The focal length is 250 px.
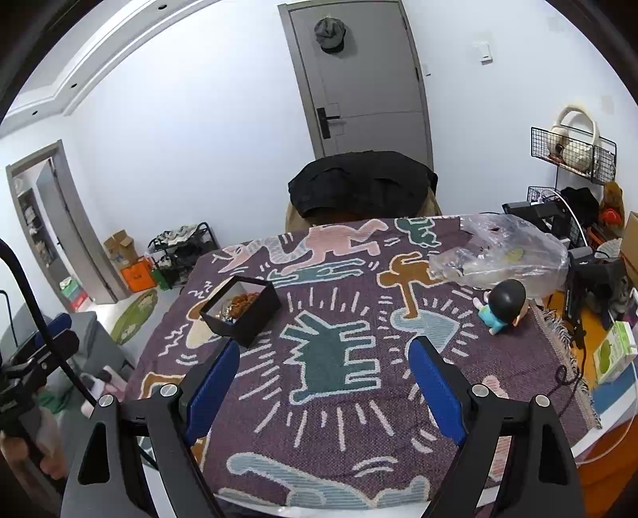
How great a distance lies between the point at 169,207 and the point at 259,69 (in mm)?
1401

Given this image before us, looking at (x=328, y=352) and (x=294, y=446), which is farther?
(x=328, y=352)

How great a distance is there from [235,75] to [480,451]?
6.679 feet

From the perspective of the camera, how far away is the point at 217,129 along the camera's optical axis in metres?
1.498

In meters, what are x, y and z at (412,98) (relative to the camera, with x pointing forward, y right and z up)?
(1.361, 0.649, 1.277)

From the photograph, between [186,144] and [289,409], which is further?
[186,144]

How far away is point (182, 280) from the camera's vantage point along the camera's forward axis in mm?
2048

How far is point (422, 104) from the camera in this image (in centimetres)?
137.7

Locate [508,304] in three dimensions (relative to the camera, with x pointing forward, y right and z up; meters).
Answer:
(0.267, 0.255, -0.042)

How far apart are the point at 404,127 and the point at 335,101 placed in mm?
536

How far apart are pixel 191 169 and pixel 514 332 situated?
85.25 inches

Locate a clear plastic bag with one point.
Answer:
(503, 255)

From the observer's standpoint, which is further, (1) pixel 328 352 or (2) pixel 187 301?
(2) pixel 187 301

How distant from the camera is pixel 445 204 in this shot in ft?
5.279

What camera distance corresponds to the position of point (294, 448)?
24.8 centimetres

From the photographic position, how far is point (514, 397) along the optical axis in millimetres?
220

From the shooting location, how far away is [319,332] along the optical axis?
40.3cm

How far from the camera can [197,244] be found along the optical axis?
1.881 meters
